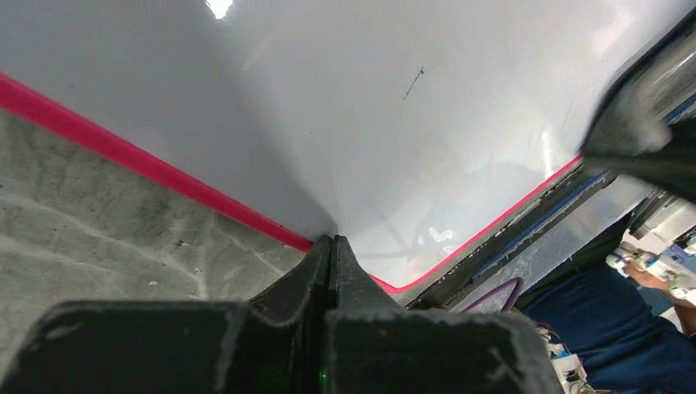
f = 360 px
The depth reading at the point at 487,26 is 4 inches.
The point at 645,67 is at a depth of 7 inches.
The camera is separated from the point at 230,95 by 3 inches.
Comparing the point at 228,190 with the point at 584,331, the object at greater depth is the point at 584,331.
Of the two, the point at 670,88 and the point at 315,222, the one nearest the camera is the point at 315,222.
